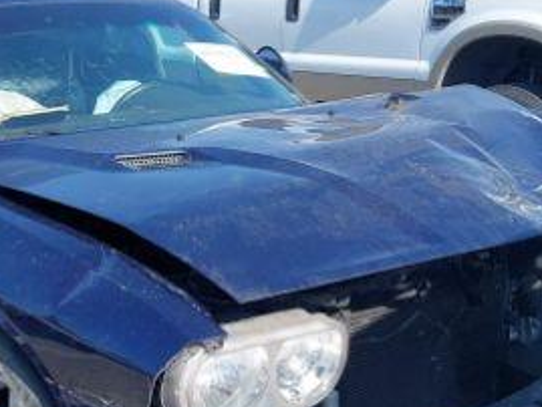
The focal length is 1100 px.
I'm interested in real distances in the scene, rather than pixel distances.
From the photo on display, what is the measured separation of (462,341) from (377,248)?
63 centimetres

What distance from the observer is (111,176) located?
294 cm

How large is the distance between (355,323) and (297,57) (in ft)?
19.2

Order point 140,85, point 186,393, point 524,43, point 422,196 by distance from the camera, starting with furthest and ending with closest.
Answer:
1. point 524,43
2. point 140,85
3. point 422,196
4. point 186,393

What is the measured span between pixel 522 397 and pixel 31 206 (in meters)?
1.47

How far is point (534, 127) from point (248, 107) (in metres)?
1.04

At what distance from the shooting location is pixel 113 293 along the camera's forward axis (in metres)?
2.46

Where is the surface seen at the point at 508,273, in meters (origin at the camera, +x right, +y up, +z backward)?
(0.68, -0.20, -3.21)

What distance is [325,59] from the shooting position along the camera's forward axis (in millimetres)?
8338

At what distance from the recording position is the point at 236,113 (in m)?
4.03

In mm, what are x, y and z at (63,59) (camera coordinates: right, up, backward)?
(-759, 527, -3990)

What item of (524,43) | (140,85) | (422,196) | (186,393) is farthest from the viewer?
(524,43)

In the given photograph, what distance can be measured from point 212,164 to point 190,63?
1.39 meters

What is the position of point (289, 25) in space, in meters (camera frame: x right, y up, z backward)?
(0.13, 1.36, -8.52)

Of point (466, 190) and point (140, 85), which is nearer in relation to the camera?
point (466, 190)

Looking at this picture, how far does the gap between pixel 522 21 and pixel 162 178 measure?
15.6 ft

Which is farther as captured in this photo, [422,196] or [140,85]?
[140,85]

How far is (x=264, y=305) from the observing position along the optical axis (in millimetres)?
2604

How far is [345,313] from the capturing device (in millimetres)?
2798

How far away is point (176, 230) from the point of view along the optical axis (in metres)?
2.55

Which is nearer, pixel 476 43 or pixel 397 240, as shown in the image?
pixel 397 240

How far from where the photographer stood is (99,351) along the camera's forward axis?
2382mm

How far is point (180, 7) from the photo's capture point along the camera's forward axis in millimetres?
4787
